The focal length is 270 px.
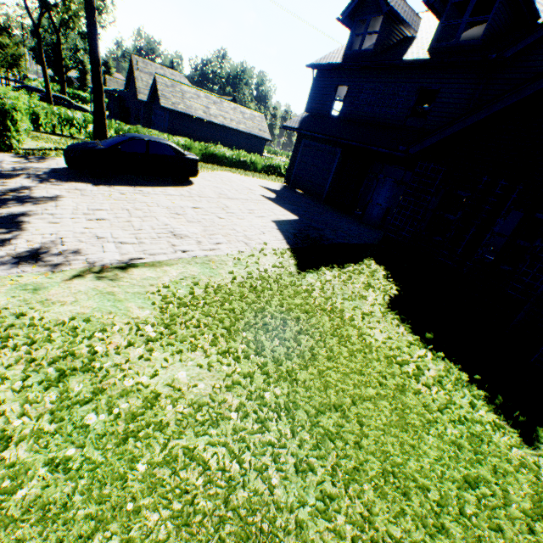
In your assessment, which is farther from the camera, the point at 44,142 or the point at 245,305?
the point at 44,142

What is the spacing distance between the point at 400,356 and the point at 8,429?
5366 mm

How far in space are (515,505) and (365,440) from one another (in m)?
1.65

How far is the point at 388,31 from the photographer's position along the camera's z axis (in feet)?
43.6

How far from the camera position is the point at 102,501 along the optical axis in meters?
2.37

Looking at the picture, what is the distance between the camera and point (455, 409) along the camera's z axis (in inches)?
160

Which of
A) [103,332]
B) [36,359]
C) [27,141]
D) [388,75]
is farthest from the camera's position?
[27,141]

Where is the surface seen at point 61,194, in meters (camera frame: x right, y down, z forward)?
(-6.31, -2.31, 8.16)

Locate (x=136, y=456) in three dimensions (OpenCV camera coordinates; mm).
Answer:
(-1329, 1820, 2666)

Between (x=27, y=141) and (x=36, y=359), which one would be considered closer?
(x=36, y=359)

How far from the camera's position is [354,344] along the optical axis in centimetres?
498

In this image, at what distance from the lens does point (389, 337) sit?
5.32m

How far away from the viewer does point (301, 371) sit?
13.3 ft

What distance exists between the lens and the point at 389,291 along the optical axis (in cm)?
672

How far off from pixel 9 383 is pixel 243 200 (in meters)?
9.49

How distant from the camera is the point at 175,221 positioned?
8055 millimetres

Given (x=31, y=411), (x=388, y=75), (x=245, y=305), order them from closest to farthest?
(x=31, y=411) < (x=245, y=305) < (x=388, y=75)

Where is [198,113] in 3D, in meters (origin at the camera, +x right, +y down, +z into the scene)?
(-6.66, -14.35, 24.62)

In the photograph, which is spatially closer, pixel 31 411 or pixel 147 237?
pixel 31 411

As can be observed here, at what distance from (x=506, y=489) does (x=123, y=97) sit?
169 feet

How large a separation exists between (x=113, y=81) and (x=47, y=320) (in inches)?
2003

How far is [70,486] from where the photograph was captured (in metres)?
2.42

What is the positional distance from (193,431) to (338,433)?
5.61 ft
